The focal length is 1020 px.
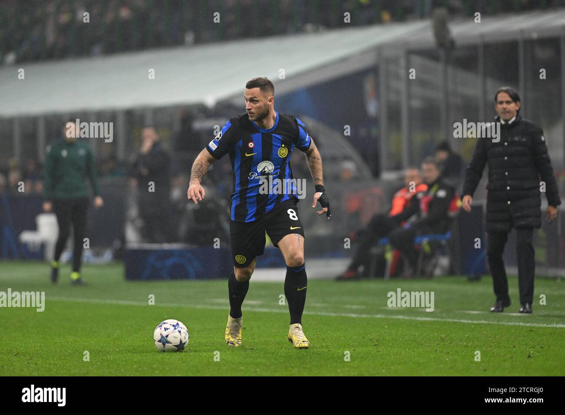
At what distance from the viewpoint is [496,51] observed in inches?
790

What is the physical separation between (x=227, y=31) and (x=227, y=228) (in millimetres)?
12268

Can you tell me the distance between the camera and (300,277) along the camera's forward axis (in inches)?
314

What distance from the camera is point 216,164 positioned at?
18578 millimetres

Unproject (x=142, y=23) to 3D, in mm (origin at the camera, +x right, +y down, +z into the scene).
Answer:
(-3912, -5137, 28547)

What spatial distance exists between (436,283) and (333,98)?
350 inches

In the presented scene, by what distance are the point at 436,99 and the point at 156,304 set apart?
409 inches

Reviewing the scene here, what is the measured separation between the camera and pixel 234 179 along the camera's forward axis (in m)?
8.14

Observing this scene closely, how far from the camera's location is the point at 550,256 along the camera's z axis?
14.3m

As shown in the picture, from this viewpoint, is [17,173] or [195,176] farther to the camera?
[17,173]

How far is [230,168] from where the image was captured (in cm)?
1803

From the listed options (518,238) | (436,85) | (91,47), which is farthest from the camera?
(91,47)

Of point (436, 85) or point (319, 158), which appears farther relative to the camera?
point (436, 85)

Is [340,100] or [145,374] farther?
[340,100]

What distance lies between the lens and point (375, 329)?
9.26 meters

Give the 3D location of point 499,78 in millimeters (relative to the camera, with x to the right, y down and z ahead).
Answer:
(4272, -2544, 20125)

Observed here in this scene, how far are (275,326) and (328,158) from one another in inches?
436

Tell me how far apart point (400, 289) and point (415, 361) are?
622cm

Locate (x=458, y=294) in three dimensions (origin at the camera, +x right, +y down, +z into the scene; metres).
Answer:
(2.20, 1.08, 12.76)

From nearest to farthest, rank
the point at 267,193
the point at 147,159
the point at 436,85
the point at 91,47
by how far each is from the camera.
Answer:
the point at 267,193, the point at 147,159, the point at 436,85, the point at 91,47

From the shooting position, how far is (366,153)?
2250 cm

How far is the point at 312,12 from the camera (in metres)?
25.5

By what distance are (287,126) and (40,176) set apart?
1486cm
